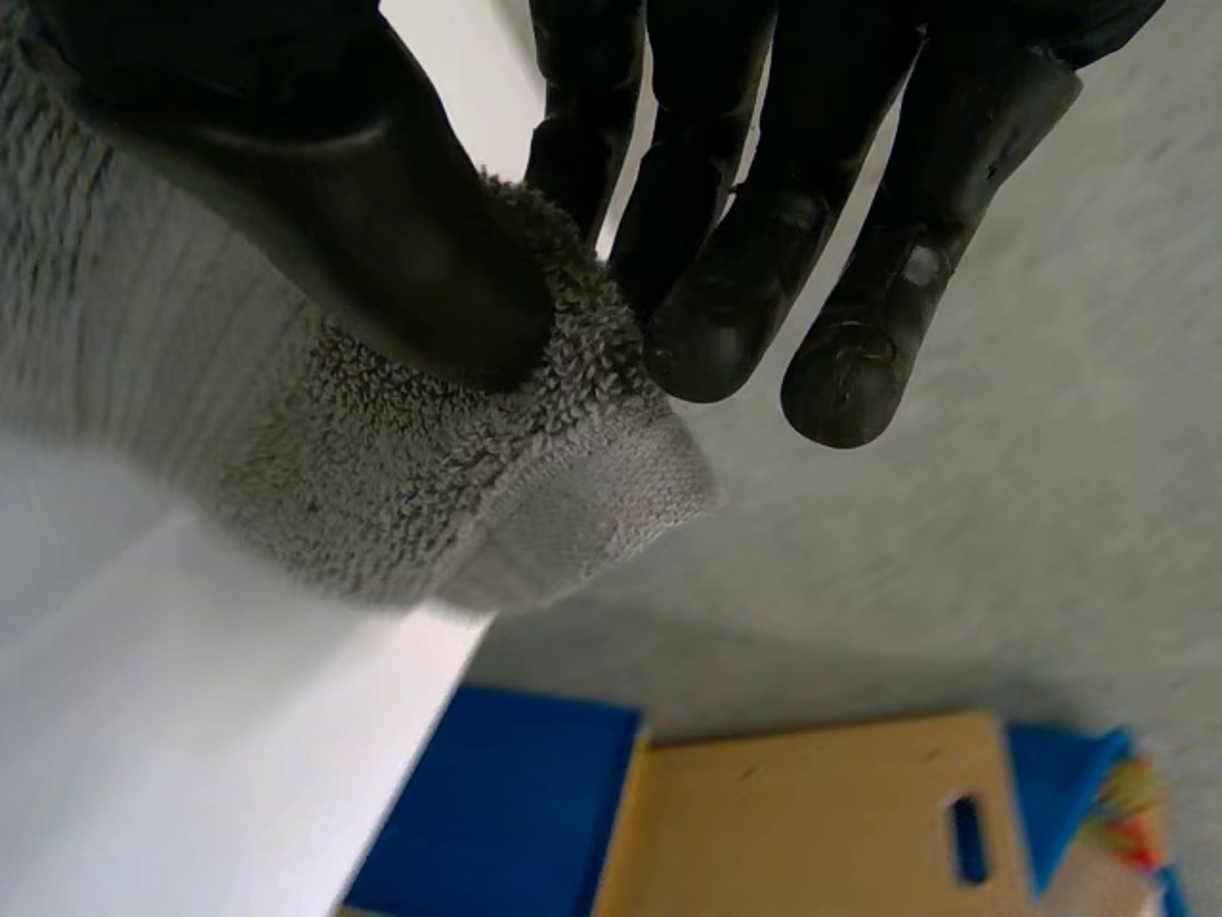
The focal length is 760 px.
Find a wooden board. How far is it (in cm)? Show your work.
Location: (812, 822)
Edges: (627, 814), (1014, 814)
Size in the image = 1014 − 627 = 387 px
Actual size ≈ 43.2 cm
Distance from the camera = focal length × actual size / size in the image = 760 × 43.2 / 387 = 84.8 cm
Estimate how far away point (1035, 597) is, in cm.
73.8
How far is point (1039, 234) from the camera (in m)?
0.566
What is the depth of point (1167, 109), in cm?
50.5
